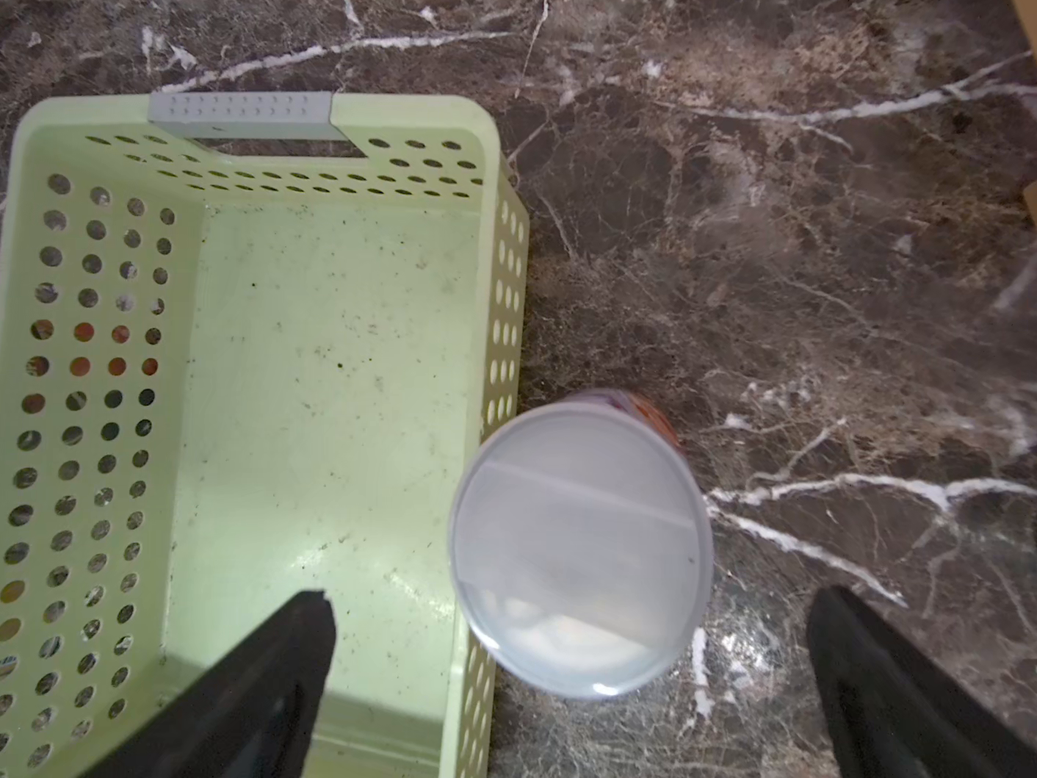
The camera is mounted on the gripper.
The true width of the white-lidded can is 6.6 centimeters.
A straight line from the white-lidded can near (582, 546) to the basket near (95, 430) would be 24.7 centimeters long.
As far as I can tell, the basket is 22.8 centimeters from the camera.
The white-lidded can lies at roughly 12.0 centimeters from the camera.
